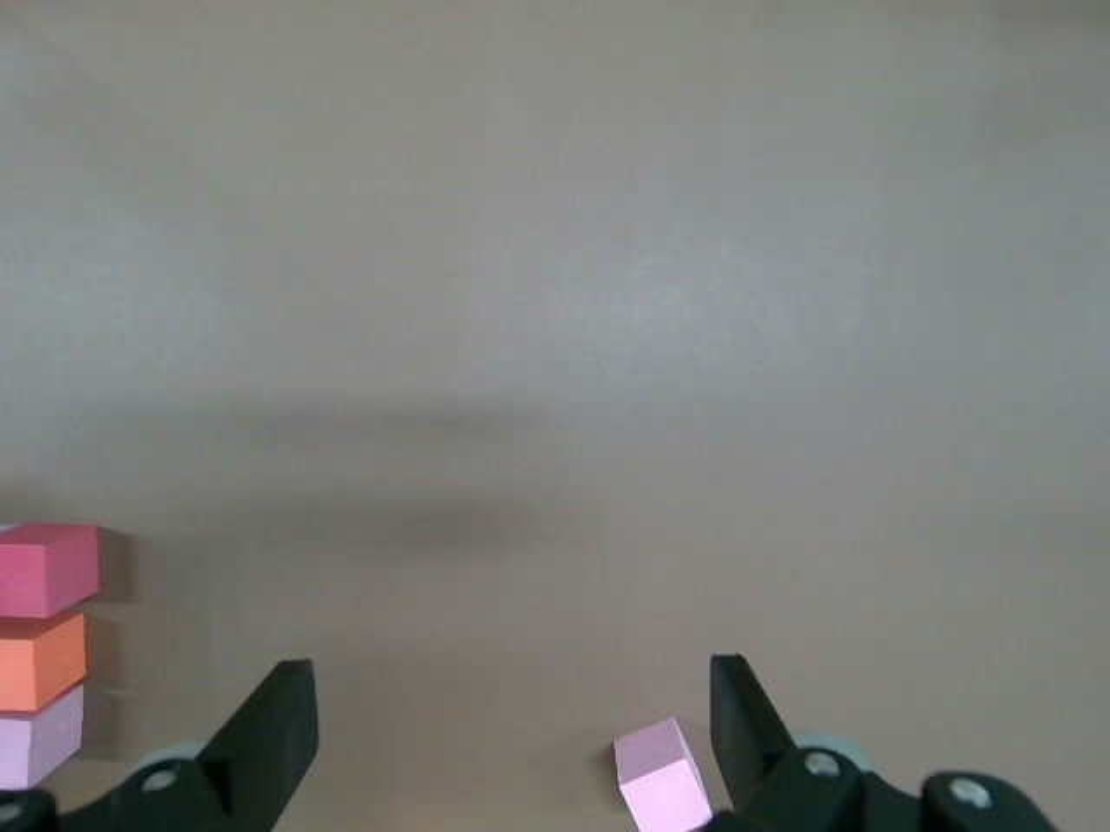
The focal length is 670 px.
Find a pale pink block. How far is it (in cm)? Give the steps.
Position in the image: (656, 770)
Endpoints: (624, 798), (696, 767)
Apparent span = √((696 - 624)² + (798 - 767)²) = 78 px
Actual span ≈ 6.3 cm
Distance = focal length · actual span / apparent span = 670 · 6.3 / 78 = 54.1 cm
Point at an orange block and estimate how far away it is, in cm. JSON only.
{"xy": [40, 649], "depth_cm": 53.9}
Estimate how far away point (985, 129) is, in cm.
54.9
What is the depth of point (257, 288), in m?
0.561
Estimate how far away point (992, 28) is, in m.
0.541
